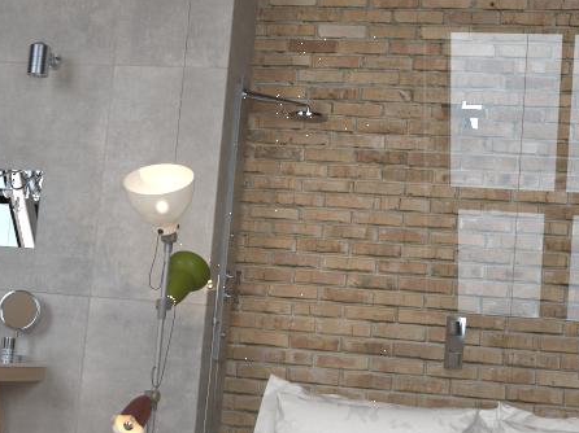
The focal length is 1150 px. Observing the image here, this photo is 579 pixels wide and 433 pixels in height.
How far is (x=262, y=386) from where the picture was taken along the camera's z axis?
15.0ft

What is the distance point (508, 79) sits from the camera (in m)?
4.53

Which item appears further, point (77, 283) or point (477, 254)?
point (77, 283)

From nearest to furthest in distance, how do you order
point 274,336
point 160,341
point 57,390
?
point 160,341
point 274,336
point 57,390

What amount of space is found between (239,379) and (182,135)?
1.04m

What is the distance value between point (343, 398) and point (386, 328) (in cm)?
37

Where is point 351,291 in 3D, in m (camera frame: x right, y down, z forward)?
(0.24, 0.30, 4.56)

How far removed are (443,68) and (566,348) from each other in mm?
1202

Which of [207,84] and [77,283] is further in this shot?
[77,283]

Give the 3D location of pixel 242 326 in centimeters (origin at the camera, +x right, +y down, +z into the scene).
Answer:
(-19, 44, 464)

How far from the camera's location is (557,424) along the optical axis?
13.1 ft

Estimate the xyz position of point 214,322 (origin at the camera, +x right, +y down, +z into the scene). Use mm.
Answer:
(-302, 429, 4662)

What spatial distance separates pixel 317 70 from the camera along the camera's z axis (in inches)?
185

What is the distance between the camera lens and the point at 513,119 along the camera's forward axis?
4.50 metres

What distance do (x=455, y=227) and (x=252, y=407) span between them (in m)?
1.08

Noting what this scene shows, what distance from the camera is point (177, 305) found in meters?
4.71

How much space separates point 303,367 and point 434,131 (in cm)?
107

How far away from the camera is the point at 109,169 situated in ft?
18.2

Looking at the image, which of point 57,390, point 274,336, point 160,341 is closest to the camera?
point 160,341

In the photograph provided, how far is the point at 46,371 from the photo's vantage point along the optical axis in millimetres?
5472

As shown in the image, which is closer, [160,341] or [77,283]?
[160,341]

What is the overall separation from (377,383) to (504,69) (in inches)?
52.5

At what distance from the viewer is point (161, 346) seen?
14.2 feet
